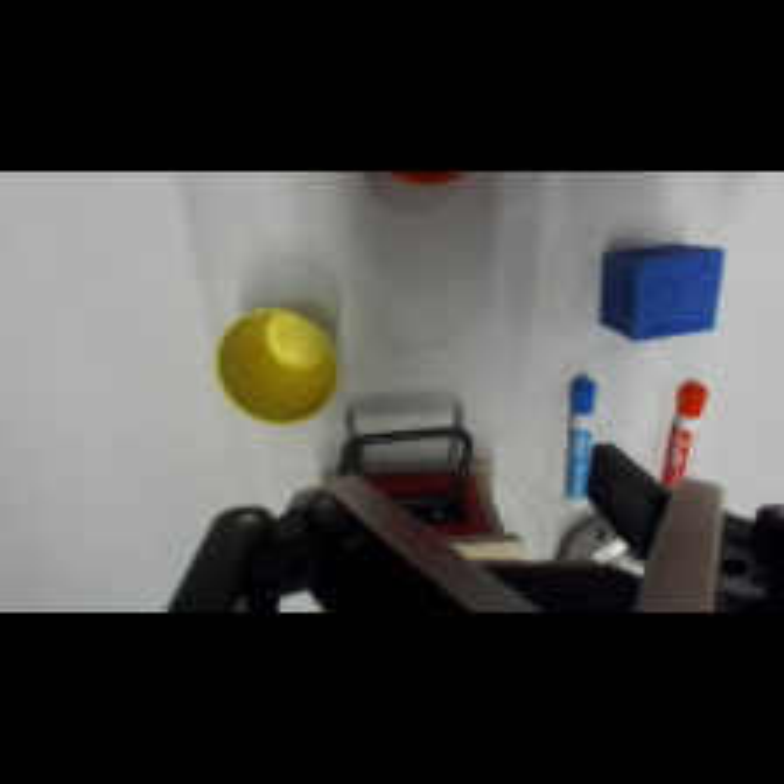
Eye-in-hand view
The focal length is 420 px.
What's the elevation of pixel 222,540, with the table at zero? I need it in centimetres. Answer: 25.7 cm
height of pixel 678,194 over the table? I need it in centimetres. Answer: 0.0 cm
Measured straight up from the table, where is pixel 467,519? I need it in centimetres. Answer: 6.9 cm
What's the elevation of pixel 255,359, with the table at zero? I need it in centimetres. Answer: 2.7 cm
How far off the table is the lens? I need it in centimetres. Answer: 33.5 cm
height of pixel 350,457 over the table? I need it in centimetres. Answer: 4.7 cm
